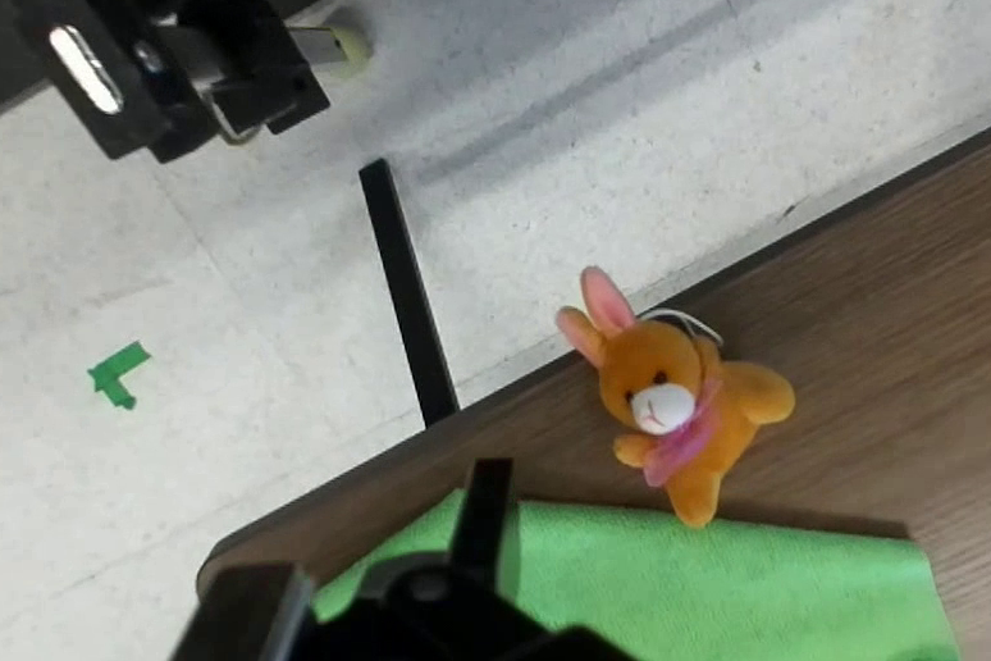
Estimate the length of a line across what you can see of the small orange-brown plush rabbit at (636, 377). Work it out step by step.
True size ≈ 8.7 cm
Edge pixels: (557, 317), (740, 455)
Apparent size = √((740 - 557)² + (455 - 317)²) = 229 px
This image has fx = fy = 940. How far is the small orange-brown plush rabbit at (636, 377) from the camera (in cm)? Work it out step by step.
Distance from the camera = focal length × true size / apparent size = 940 × 8.7 / 229 = 35.7 cm
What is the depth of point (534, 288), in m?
1.100
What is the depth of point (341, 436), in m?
1.165
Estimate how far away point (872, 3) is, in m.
0.984
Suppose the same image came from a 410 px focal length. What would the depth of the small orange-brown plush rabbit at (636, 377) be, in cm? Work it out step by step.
Distance from the camera = focal length × true size / apparent size = 410 × 8.7 / 229 = 15.6 cm
